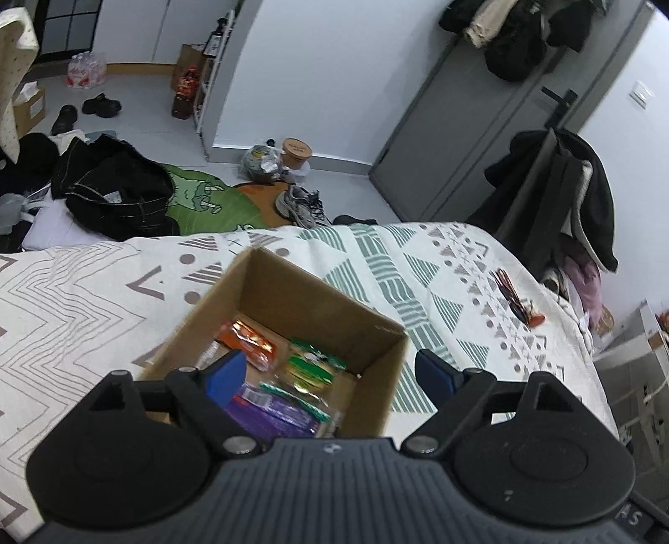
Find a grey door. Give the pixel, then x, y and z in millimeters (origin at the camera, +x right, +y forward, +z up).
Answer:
(480, 125), at (641, 1110, 660)

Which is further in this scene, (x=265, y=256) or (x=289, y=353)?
(x=289, y=353)

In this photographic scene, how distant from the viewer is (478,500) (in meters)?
0.041

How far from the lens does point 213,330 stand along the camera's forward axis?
0.794 ft

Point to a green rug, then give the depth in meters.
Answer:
[200,196], 1.016 meters

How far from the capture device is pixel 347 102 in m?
1.239

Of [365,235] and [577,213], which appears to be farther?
[577,213]

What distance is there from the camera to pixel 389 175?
1.580 m

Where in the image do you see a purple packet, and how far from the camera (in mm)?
(274, 410), 227 mm

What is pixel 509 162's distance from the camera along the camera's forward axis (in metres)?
0.776

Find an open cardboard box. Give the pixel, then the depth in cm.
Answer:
(292, 288), 25.6 cm

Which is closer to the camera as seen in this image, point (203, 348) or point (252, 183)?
point (203, 348)

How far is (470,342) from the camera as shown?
0.427m

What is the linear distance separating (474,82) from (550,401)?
1475 mm

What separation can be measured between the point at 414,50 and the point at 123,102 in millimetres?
1504

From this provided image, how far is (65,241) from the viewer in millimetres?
542

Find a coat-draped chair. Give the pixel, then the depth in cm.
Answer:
[556,188], 59.1 cm

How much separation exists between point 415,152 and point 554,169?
0.923m

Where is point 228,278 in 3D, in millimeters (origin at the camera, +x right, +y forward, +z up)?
(-77, 223, 1)

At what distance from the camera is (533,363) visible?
1.500 feet

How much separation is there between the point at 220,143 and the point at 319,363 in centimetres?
117.6

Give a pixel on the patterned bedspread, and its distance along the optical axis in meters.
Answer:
[104,272], 0.254 meters

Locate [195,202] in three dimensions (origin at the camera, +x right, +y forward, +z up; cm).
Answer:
(-47.3, 98.3, 26.4)
